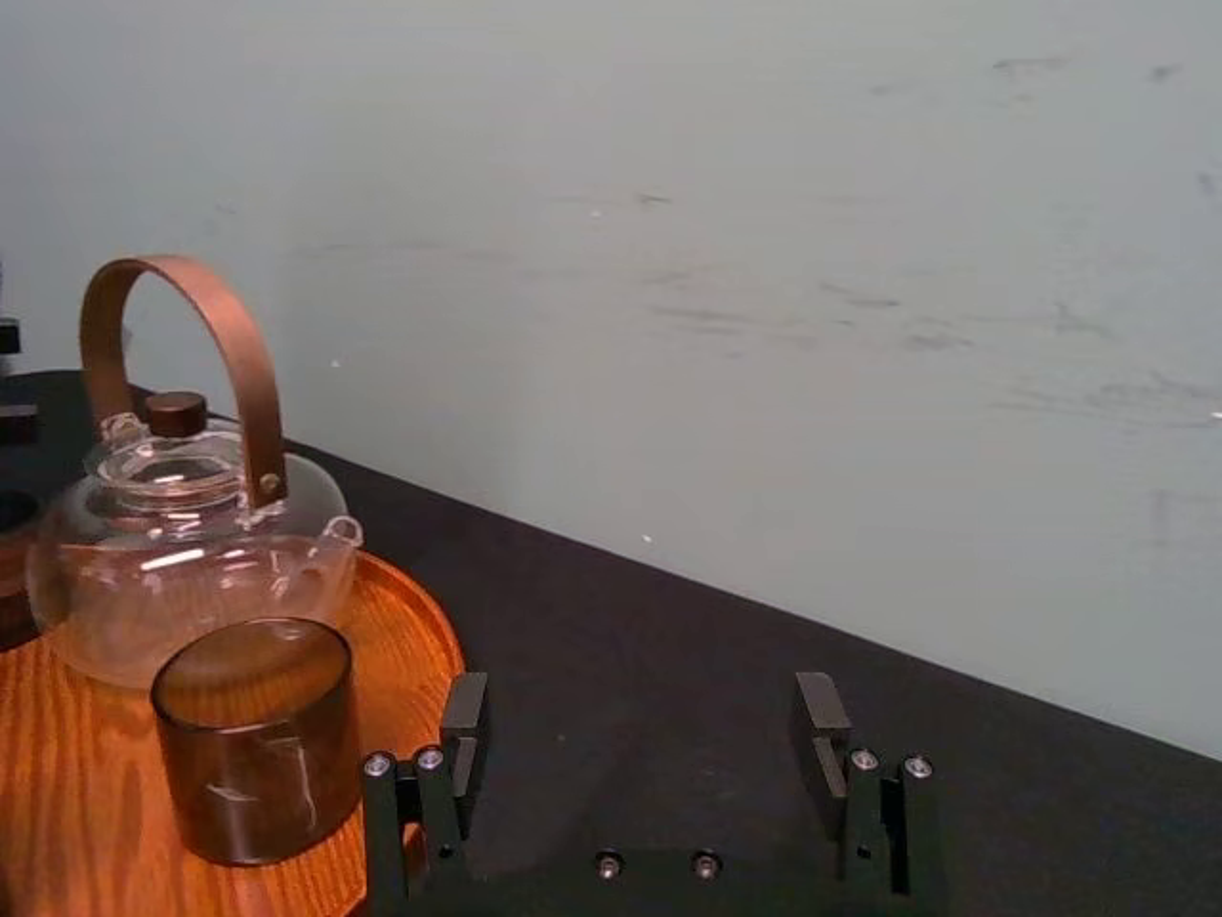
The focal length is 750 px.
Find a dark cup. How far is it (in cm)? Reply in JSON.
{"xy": [252, 702], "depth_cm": 29.8}
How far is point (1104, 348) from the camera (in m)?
0.33
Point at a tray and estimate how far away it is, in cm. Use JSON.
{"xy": [90, 845], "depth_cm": 26.0}
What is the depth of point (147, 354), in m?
0.75
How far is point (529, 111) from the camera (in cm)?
44.5
